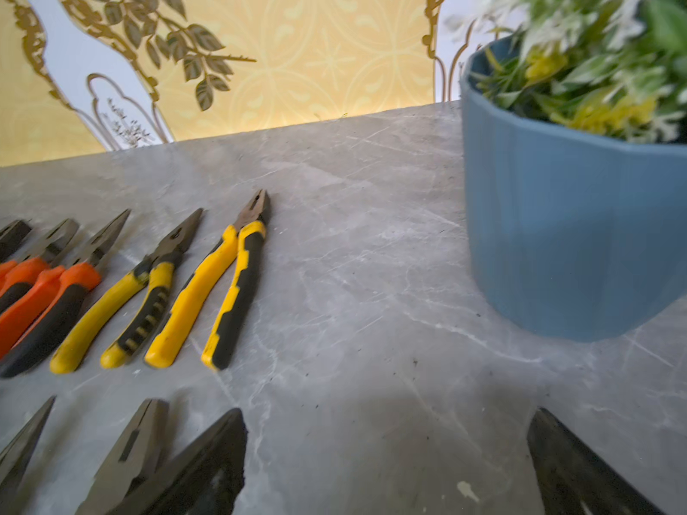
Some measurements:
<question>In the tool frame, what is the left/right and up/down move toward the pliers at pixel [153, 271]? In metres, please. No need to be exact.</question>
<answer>0.19 metres left and 0.03 metres down.</answer>
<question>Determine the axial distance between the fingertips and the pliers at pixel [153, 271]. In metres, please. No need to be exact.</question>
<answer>0.15 metres.</answer>
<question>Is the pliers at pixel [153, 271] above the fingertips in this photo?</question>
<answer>Yes.</answer>
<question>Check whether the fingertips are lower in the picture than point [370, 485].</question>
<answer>No.</answer>
